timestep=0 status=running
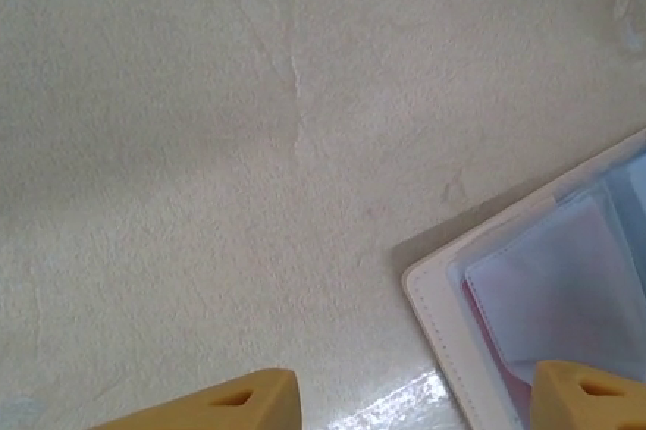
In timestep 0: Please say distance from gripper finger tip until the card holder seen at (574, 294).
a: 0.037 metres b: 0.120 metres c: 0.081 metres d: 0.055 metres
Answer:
b: 0.120 metres
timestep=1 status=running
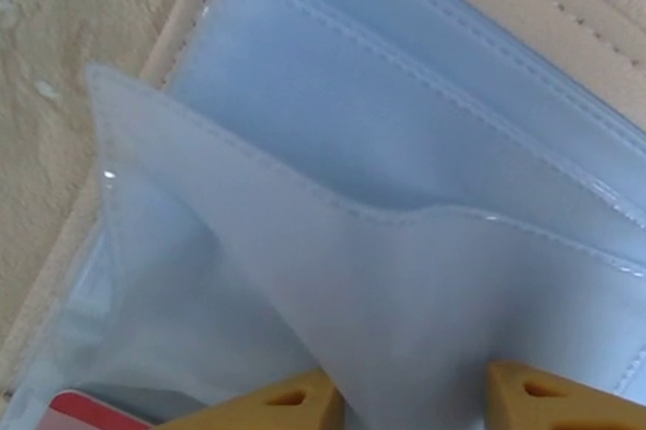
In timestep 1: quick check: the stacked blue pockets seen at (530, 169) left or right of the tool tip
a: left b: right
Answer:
b: right
